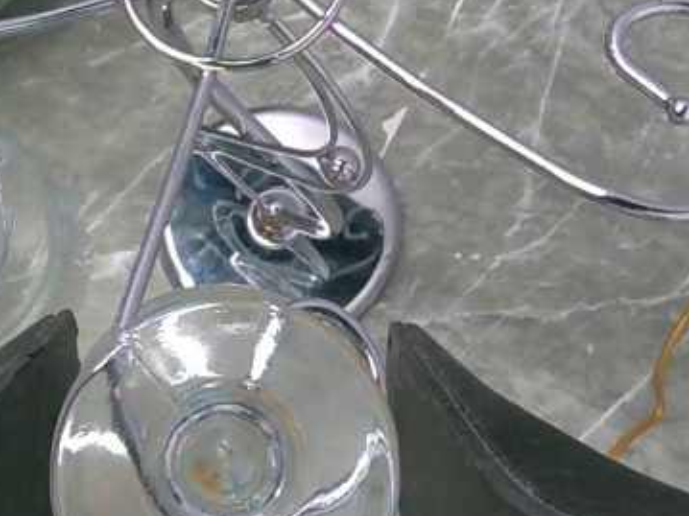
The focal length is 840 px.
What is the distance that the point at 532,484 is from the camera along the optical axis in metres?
0.08

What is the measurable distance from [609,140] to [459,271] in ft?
0.41

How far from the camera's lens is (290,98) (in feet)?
1.72

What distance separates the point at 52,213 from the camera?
503 millimetres

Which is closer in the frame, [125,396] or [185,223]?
[125,396]

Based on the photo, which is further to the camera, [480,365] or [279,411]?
[480,365]

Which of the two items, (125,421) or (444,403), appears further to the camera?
(125,421)

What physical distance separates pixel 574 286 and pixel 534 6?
0.600ft

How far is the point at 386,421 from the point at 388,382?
1.0 centimetres

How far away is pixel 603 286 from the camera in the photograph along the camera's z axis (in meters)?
0.52

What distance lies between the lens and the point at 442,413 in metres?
0.10

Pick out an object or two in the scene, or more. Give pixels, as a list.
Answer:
- hanging wine glass (221, 470)

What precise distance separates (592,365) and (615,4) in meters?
0.23

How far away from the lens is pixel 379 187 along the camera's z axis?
50.3 centimetres

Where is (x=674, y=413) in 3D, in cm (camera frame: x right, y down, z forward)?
(18.9, 9.0, 50.5)

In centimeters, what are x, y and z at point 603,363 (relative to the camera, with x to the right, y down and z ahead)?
(15.0, 6.1, 50.8)

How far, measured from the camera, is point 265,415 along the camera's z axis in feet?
0.42

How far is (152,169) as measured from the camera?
51.2 centimetres
